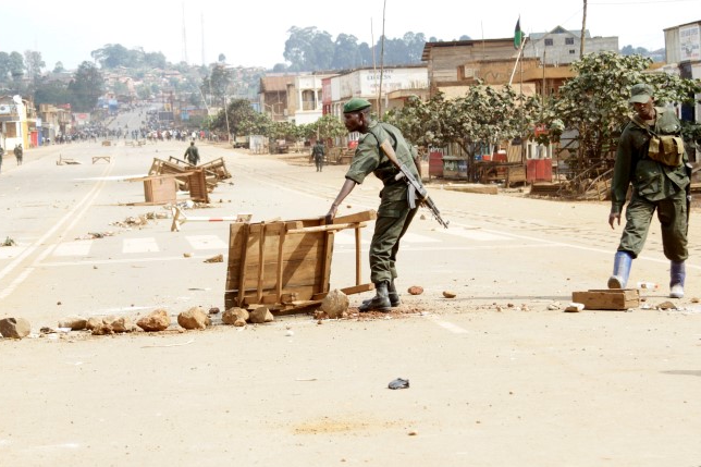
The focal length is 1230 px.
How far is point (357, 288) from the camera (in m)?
10.633
